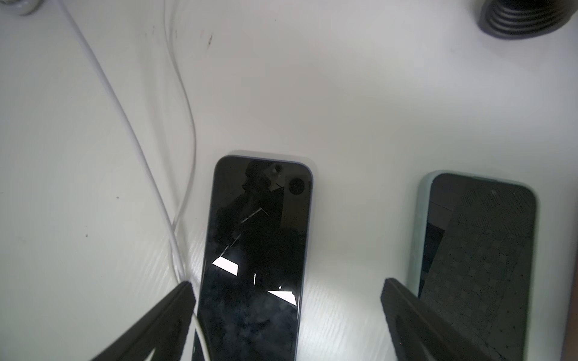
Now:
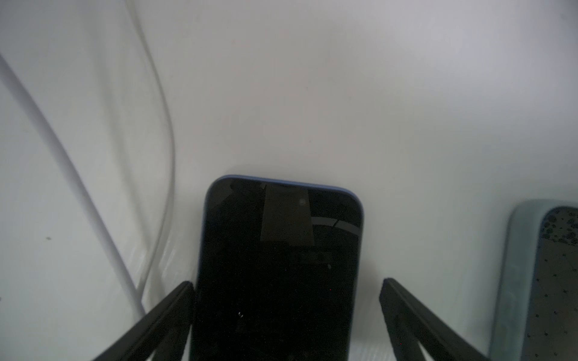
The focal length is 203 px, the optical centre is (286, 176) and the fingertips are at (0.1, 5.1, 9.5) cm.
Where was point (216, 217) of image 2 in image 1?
[220, 192]
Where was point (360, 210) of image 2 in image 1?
[311, 176]
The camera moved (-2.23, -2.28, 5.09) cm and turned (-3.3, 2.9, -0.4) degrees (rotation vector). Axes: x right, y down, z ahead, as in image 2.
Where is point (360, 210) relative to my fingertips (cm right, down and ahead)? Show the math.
Same point in image 1: (311, 176)
Lens distortion: small
Without the rotation = (311, 176) rotated by (3.3, -2.9, 0.4) degrees = (301, 164)
Shift in x = 301 - 360 = -59 px
Pixels from centre = 301 - 286 = 15 px
Depth = (focal length * move right - pixels from centre * move ahead) / shift = (203 * (-2.23) - 15 * 5.09) / (-59) = (-452.69 - 76.35) / (-59) = -529.04 / (-59) = 9.0 cm
Right of the camera = (x - centre x) * depth / focal length = (360 - 286) * 9.0 / 203 = 3.3 cm
Down from the camera = (y - centre y) * depth / focal length = (210 - 176) * 9.0 / 203 = 1.5 cm
From the fingertips = (right, down, depth) - fingertips = (3.3, 1.5, 9.0) - (0.1, 5.1, 9.5) = (3.2, -3.6, -0.5) cm
Between the fingers? no
